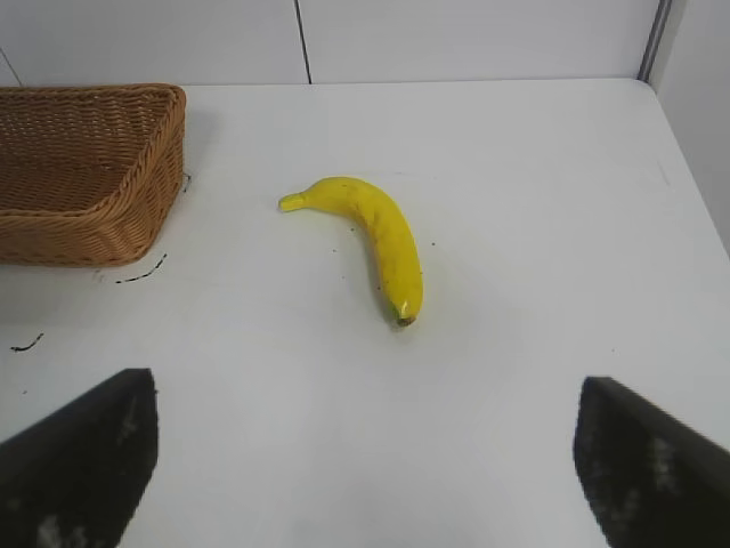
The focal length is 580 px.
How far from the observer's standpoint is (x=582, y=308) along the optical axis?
44.1cm

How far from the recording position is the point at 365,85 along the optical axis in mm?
706

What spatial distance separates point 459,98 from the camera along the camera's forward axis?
0.672 m

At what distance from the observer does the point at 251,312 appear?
455 millimetres

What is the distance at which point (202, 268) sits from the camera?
49.3cm

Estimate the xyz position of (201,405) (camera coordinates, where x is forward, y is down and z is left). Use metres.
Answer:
(0.397, 0.098, 0.113)

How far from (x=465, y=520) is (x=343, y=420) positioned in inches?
3.80

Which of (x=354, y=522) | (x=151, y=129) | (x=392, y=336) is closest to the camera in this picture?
(x=354, y=522)

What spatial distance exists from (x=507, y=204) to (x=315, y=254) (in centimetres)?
18.1

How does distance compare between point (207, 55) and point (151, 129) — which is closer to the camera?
point (151, 129)

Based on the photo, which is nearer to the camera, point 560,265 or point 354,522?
point 354,522

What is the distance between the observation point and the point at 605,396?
0.110 meters

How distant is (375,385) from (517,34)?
0.448 m

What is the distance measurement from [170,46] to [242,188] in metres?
0.244

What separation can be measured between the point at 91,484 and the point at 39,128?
0.581 m

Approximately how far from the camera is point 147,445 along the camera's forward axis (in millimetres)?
116

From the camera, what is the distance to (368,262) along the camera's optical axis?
0.489 metres

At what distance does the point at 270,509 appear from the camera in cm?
34.5

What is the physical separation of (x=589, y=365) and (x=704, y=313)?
0.103 m

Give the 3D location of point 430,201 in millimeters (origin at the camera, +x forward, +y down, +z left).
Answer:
(542, -56, -57)

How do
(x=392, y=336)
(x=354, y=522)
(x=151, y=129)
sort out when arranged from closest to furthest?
(x=354, y=522) < (x=392, y=336) < (x=151, y=129)

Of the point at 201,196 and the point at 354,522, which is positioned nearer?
the point at 354,522

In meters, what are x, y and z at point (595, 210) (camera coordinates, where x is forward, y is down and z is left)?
(0.520, -0.045, -0.201)
